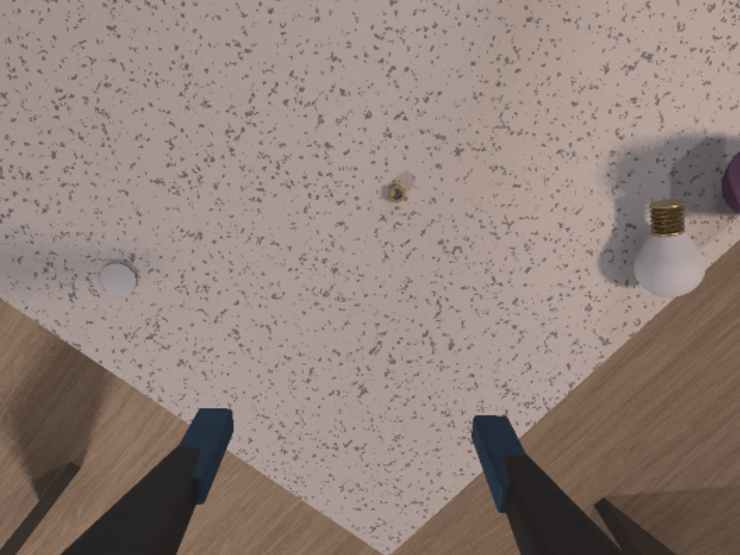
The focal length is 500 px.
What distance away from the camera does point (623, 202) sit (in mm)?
302

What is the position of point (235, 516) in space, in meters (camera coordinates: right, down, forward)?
(-0.410, 0.728, 1.519)

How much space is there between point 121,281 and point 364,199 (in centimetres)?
15.7

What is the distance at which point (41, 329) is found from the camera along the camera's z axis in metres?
1.304

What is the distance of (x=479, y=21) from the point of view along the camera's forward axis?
268mm

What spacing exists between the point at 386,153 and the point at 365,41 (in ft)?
0.196

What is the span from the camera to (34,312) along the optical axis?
308 mm

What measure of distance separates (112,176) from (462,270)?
21.4cm

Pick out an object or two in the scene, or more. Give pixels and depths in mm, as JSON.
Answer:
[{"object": "coin", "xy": [118, 280], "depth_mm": 302}, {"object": "nut", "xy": [399, 199], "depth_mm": 291}, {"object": "bulb", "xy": [669, 253], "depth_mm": 283}]

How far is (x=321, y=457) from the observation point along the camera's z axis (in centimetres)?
35.0

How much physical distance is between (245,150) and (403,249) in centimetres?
10.9

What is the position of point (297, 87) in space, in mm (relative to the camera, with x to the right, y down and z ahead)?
(-40, -105, 274)

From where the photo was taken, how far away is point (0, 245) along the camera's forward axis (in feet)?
0.964

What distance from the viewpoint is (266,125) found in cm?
28.0

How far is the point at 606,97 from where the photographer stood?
28.3cm
